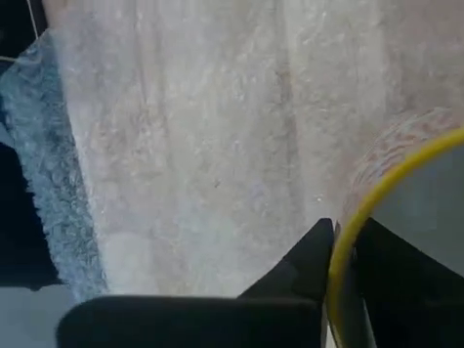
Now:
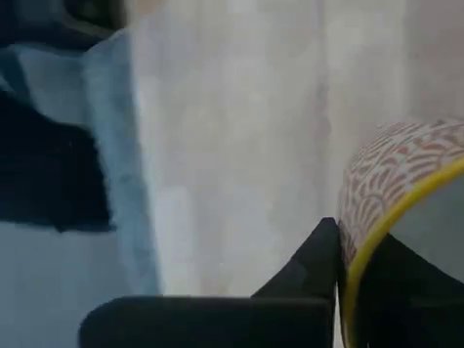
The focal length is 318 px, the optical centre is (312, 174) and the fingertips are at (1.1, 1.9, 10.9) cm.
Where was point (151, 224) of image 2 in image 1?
[100, 270]
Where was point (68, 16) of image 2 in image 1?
out of view
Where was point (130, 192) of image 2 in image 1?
[74, 240]
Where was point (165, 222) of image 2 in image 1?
[116, 270]
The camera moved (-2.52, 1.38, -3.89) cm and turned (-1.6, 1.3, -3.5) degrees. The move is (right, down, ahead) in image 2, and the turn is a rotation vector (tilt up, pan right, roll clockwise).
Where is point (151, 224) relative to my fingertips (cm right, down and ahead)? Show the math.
Match in image 1: (100, 270)
Lens distortion: small
With the camera's turn undone = (100, 270) rotated by (1.6, -1.3, 3.5) degrees = (86, 248)
Parallax in x = 86 - 151 = -65 px
Pixels from centre = 86 - 312 = -226 px
Depth = (focal length · move right - pixels from centre · move ahead) / parallax = (318 · (-2.52) - (-226) · (-3.89)) / (-65) = (-801.36 - 879.14) / (-65) = -1680.5 / (-65) = 25.9 cm
Right of the camera = (x - centre x) · depth / focal length = (151 - 312) · 25.9 / 318 = -13.1 cm
Down from the camera = (y - centre y) · depth / focal length = (224 - 174) · 25.9 / 318 = 4.1 cm
Offset = (right, down, depth) - fingertips = (-13.1, 4.1, 25.9) - (1.1, 1.9, 10.9) = (-14.2, 2.2, 15.0) cm
Between the fingers? no
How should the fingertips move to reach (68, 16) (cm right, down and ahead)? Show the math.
Match in image 1: out of view, so can't triangulate
Depth ≈ 17.3 cm
Right of the camera ≈ -13.4 cm
Down from the camera ≈ -8.7 cm
Offset = (right, down, depth) - fingertips = (-13.4, -8.7, 17.3) - (1.1, 1.9, 10.9) = (-14.5, -10.6, 6.4) cm
Between the fingers? no
